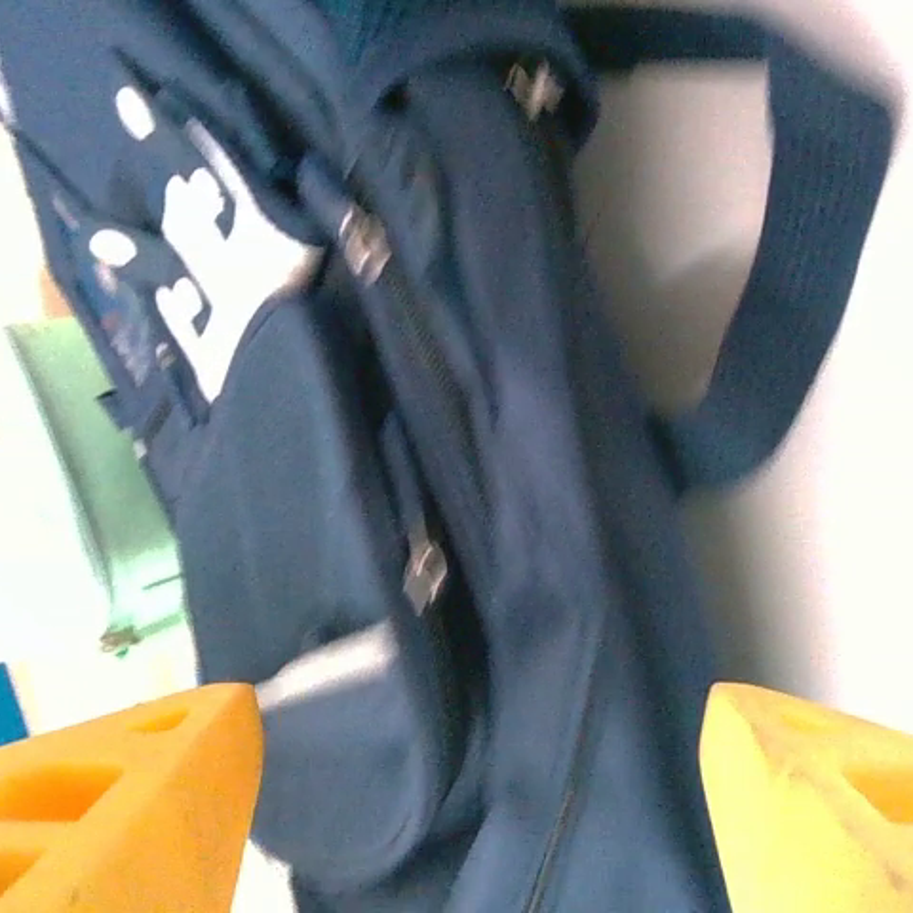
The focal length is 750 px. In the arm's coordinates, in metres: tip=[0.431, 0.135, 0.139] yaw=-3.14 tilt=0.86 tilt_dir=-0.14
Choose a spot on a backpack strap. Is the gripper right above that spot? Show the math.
Backpack strap: at (832, 132)
Going straight down, the gripper lands at: (889, 481)
Gap right in the picture ≈ -0.023 m
Gap up in the picture ≈ 0.074 m
Picture right, in the arm's axes = (cos(yaw), sin(yaw)) = (cos(-3.14), sin(-3.14)) = (-1.000, -0.002)
Picture up, in the arm's axes = (-sin(yaw), cos(yaw)) = (0.002, -1.000)
Move = gap right × picture right + gap up × picture up = -0.023 × (-1.000, -0.002) + 0.074 × (0.002, -1.000) = (0.023, -0.074) m
Goal = tip + move = (0.431, 0.135) + (0.023, -0.074) = (0.454, 0.061) m
Length of the move = √(0.023² + (-0.074)²) = 0.077 m
Lined up (within 0.02 m)? 0.077 ≥ 0.02, so no
